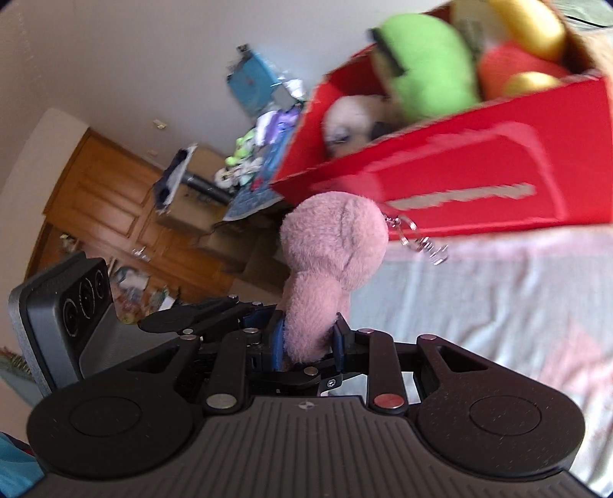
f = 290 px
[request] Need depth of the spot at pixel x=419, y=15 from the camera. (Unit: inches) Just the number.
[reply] 5.9
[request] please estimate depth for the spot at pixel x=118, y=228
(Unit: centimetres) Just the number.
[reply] 209.1
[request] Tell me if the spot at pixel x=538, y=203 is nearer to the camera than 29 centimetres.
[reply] yep
